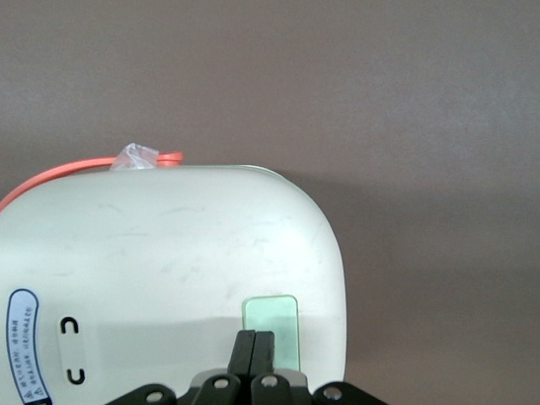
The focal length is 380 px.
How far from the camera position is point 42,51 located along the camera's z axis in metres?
0.339

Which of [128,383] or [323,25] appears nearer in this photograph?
[128,383]

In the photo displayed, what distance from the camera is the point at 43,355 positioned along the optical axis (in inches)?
7.00

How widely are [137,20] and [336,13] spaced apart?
173 mm

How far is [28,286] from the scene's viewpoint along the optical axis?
0.173m

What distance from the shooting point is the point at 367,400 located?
9.6 cm

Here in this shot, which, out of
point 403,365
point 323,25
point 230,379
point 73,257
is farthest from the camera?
point 403,365

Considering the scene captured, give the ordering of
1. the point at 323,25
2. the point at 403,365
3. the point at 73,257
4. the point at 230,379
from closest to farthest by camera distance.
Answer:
the point at 230,379, the point at 73,257, the point at 323,25, the point at 403,365

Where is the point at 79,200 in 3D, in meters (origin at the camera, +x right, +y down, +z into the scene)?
(-0.086, -0.001, 0.174)

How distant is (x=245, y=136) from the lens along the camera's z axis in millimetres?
346

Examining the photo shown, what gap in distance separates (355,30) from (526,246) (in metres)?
0.261

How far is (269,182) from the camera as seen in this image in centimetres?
18.3

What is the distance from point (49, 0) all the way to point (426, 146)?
35.5 centimetres

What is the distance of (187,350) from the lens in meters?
0.177

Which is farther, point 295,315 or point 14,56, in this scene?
point 14,56

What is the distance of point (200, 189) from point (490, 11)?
1.047 feet

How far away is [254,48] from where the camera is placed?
33.7cm

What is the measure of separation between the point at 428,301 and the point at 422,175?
124mm

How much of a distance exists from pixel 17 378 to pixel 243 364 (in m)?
0.130

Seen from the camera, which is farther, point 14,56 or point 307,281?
point 14,56

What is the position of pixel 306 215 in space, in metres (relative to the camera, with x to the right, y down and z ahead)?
(0.017, 0.006, 0.181)

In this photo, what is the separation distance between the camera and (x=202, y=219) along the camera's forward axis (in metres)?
0.172

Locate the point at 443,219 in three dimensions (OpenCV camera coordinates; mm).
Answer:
(165, 16, 354)
